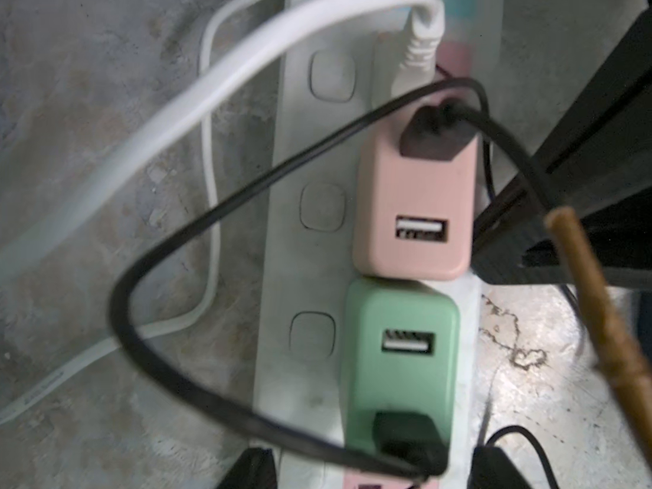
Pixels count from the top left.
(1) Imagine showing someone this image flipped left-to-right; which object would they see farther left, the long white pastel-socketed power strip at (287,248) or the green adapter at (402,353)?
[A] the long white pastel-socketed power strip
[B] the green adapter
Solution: B
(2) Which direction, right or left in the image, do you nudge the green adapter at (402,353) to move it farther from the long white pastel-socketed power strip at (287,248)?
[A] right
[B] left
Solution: A
